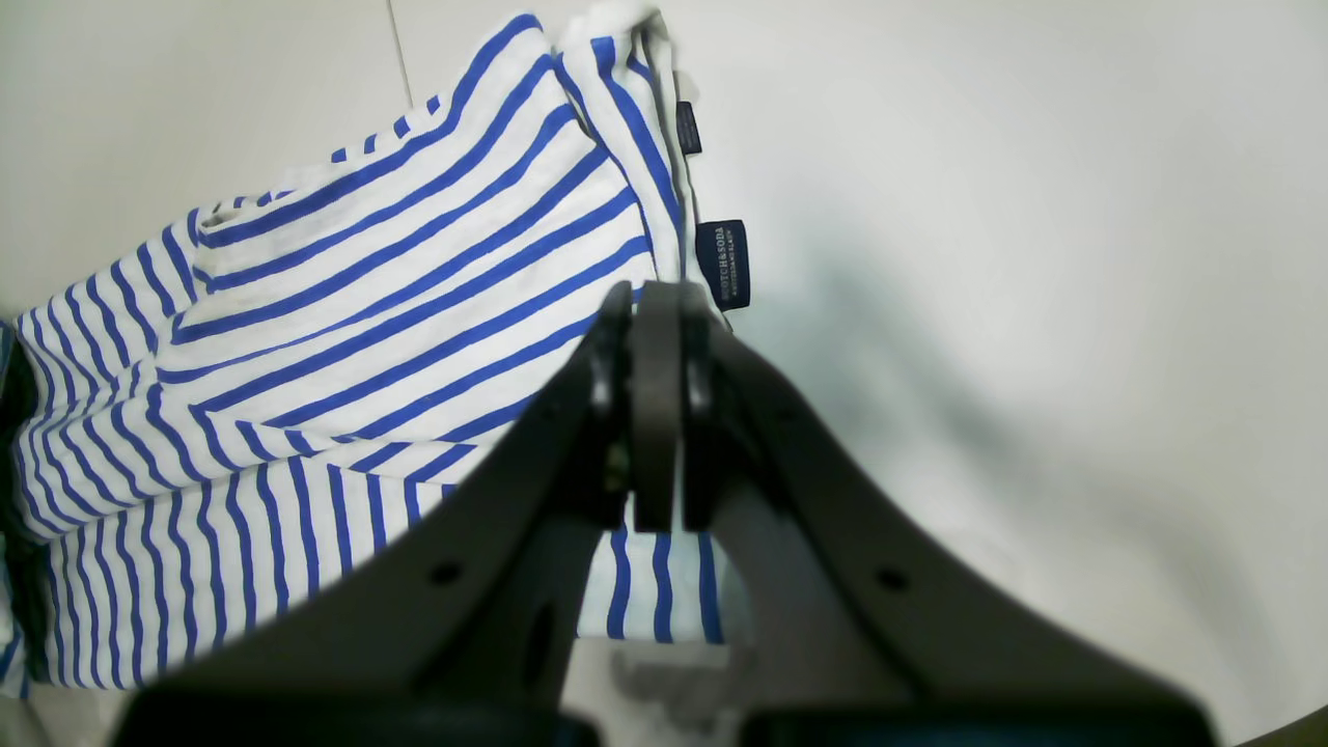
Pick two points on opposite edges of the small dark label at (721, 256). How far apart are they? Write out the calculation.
True span ~ 3.2 cm
Edges: (719, 221), (726, 310)
Apparent span = sqrt((726 - 719)**2 + (310 - 221)**2) = 89 px
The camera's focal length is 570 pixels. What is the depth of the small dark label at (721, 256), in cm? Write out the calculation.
Distance = focal length * true span / apparent span = 570 * 3.2 / 89 = 20.5 cm
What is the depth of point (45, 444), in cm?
28.2
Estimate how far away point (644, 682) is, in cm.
20.8
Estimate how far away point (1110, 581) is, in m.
0.175
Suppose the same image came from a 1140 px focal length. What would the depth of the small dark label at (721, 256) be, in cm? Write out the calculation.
Distance = focal length * true span / apparent span = 1140 * 3.2 / 89 = 41.0 cm
